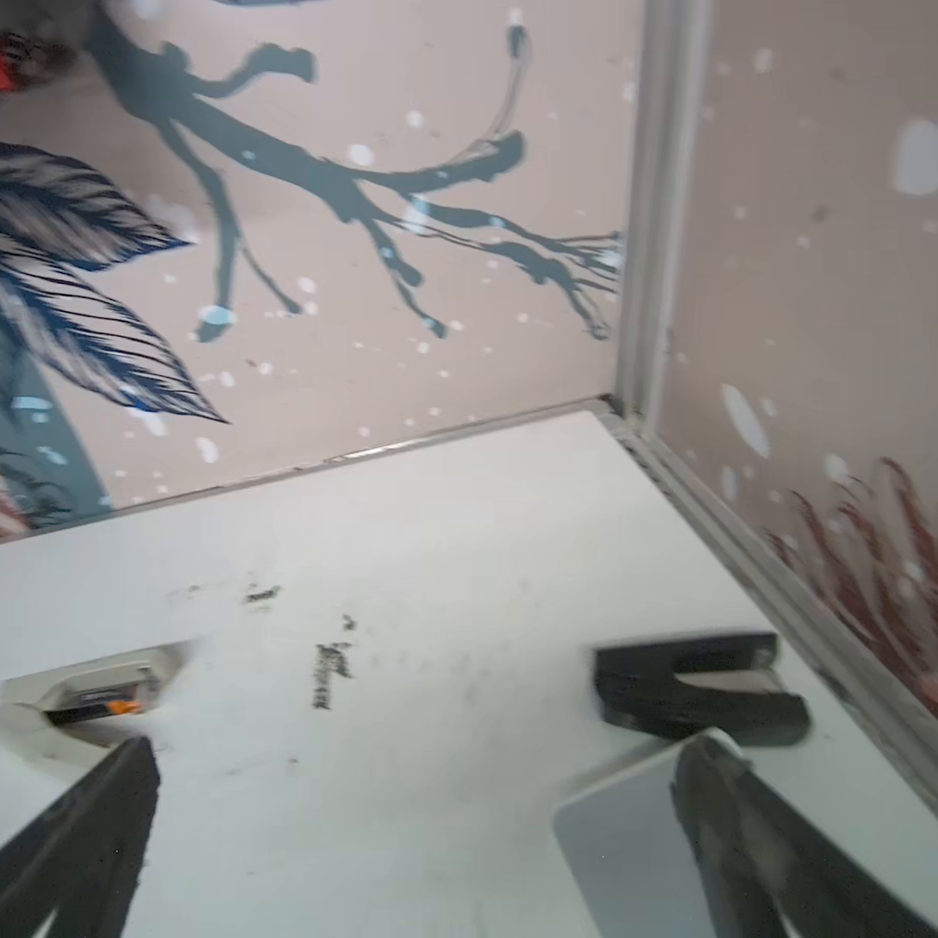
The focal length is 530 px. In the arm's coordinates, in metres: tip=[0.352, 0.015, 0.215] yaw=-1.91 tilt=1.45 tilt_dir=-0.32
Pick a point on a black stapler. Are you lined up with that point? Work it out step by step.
Black stapler: at (695, 692)
Going straight down, the gripper lands: below the picture
Offset right in the picture ≈ 0.130 m
Offset up in the picture ≈ 0.122 m
Picture right, in the arm's axes = (cos(yaw), sin(yaw)) = (cos(-1.91), sin(-1.91)) = (-0.333, -0.943)
Picture up, in the arm's axes = (-sin(yaw), cos(yaw)) = (0.943, -0.333)
Move = offset right × picture right + offset up × picture up = 0.130 × (-0.333, -0.943) + 0.122 × (0.943, -0.333) = (0.072, -0.163) m
Target = tip + move = (0.352, 0.015) + (0.072, -0.163) = (0.424, -0.148) m
Distance to move = √(0.072² + (-0.163)²) = 0.178 m
Lined up (within 0.02 m)? 0.178 ≥ 0.02, so no
